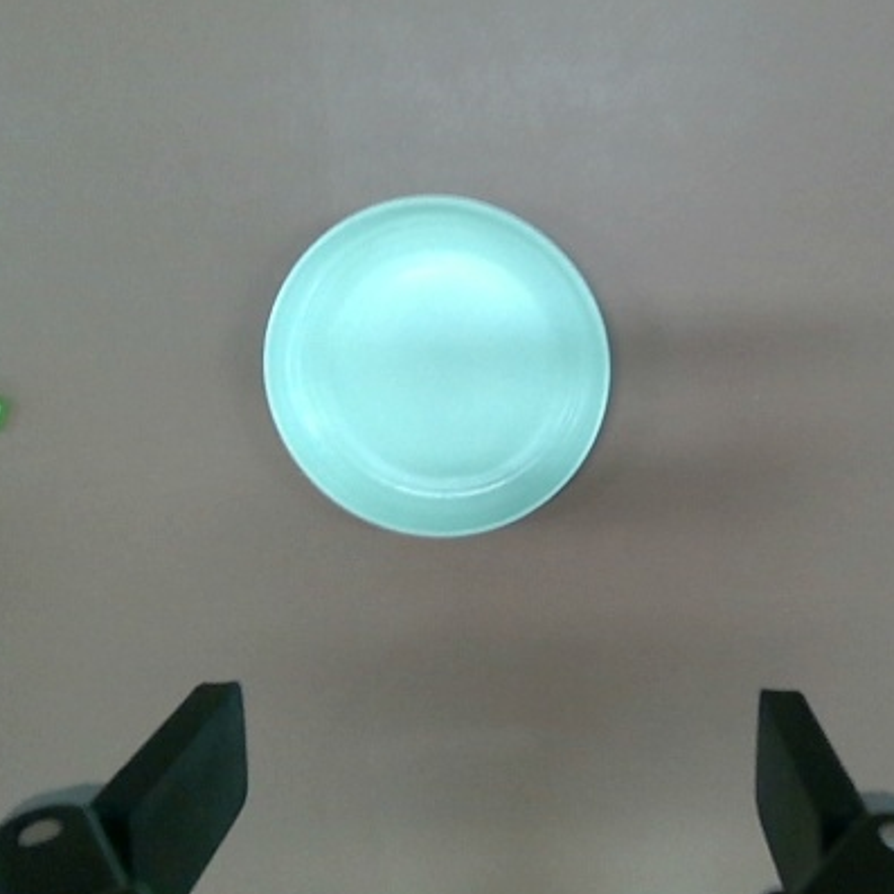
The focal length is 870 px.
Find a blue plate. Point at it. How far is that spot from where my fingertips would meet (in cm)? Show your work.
Where the fingertips would meet: pixel (509, 708), depth ~ 16.4 cm
Blue plate: pixel (437, 354), depth ~ 51.7 cm
Ahead = object depth - fingertip depth = 51.7 - 16.4 = 35.3 cm
Right of the fingertips ~ -6.5 cm
Down from the fingertips ~ -8.1 cm
Straight-line distance = sqrt(ahead**2 + right**2 + down**2) = sqrt(35.3**2 + (-6.5)**2 + (-8.1)**2) = 36.8 cm
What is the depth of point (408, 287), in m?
0.509
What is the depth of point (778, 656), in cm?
55.1
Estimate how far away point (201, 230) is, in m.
0.507
